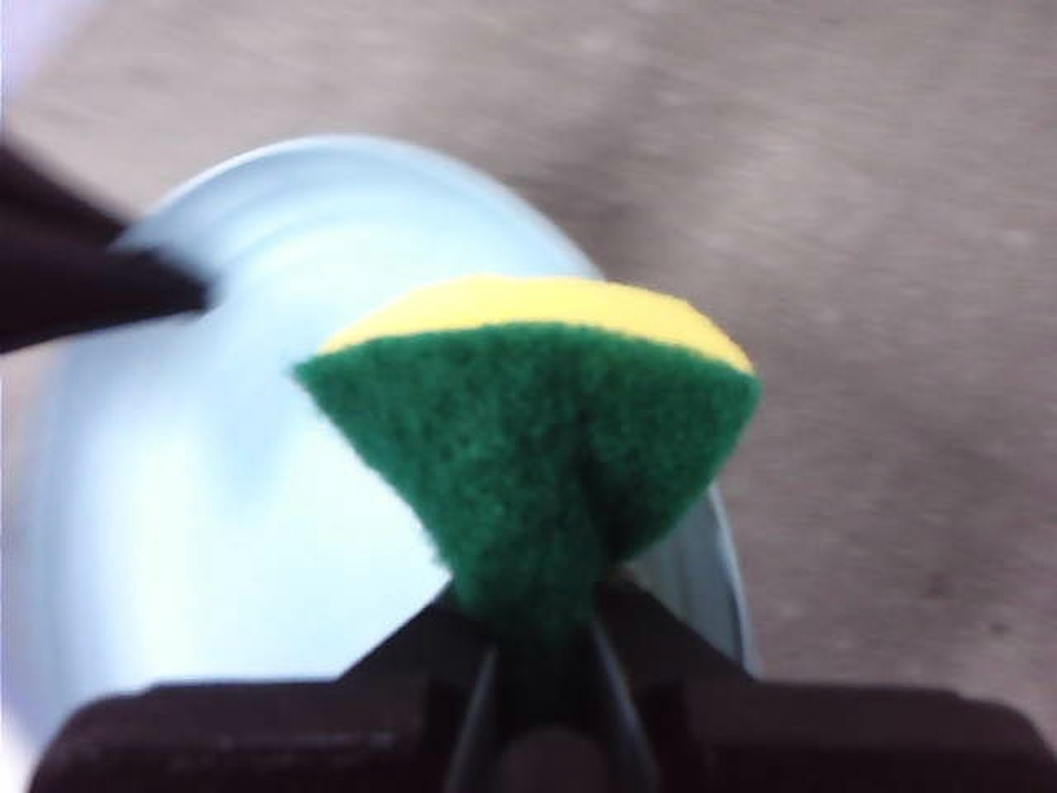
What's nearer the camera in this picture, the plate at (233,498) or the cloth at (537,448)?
Pretty sure it's the cloth.
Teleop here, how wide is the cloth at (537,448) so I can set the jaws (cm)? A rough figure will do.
roughly 5cm
